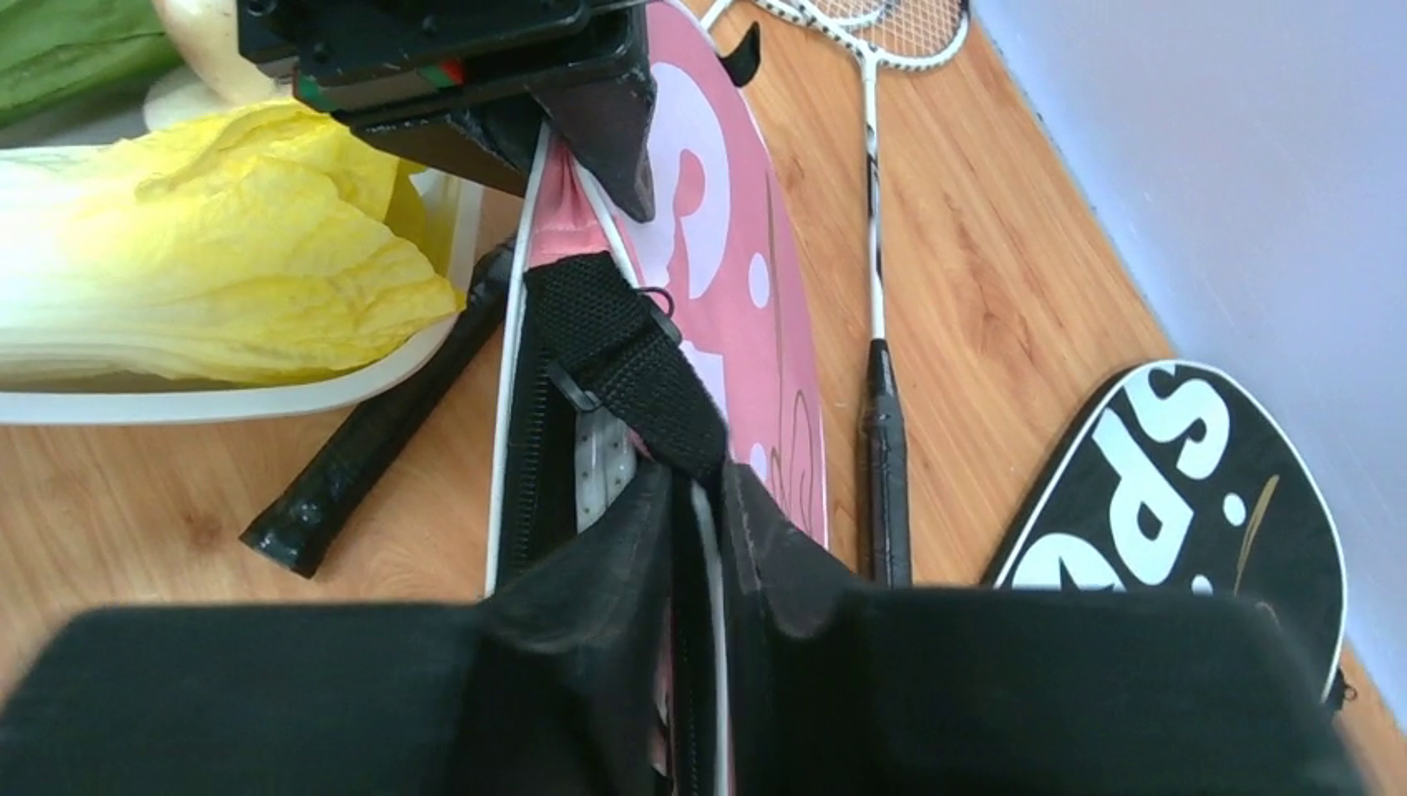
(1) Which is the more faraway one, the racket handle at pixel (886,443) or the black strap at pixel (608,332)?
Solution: racket handle
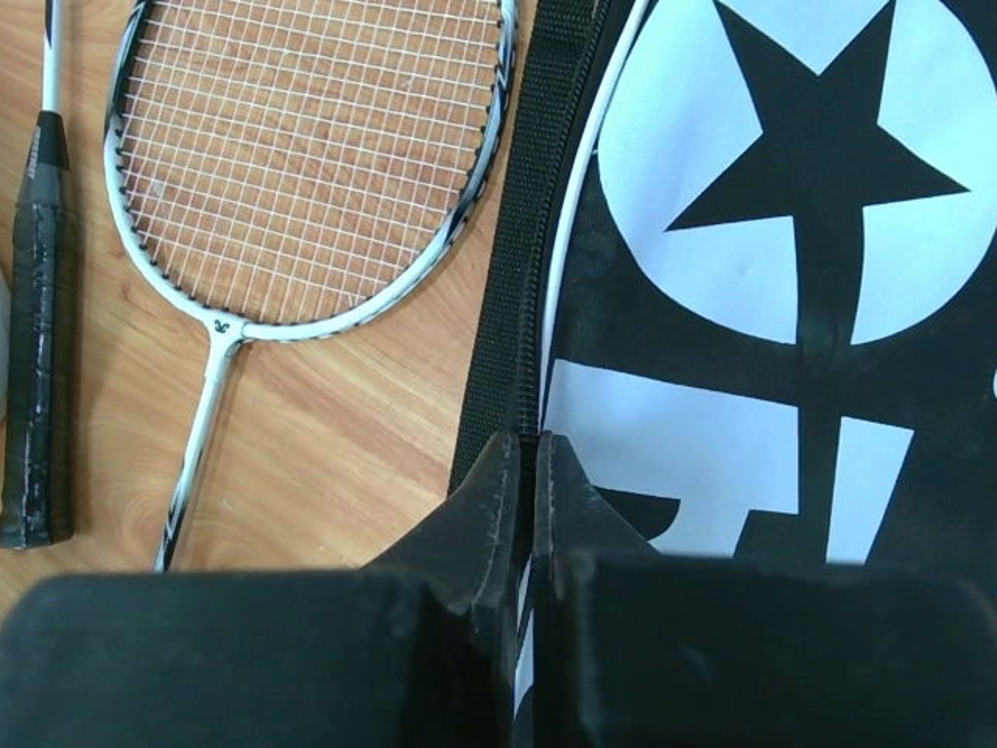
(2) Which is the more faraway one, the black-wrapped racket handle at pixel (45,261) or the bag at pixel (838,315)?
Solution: black-wrapped racket handle
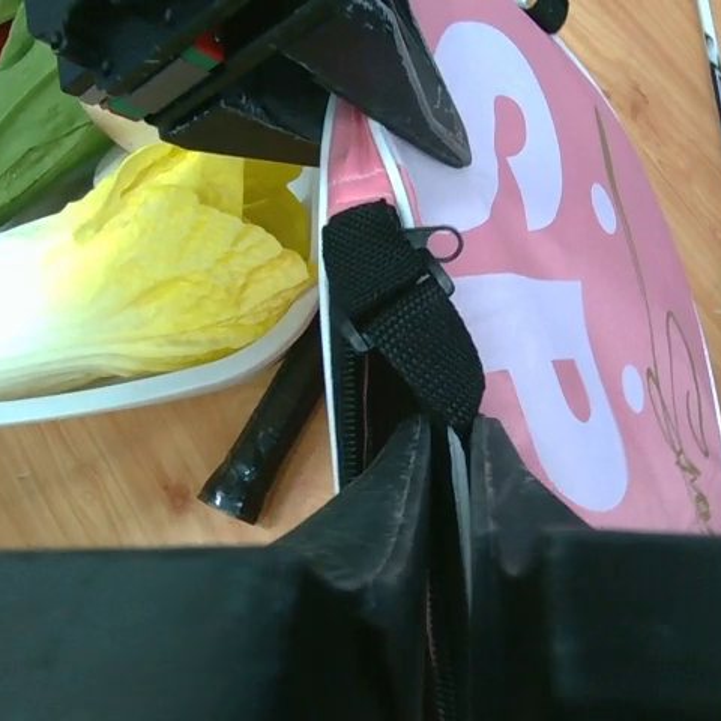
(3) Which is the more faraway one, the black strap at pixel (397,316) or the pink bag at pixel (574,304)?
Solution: pink bag
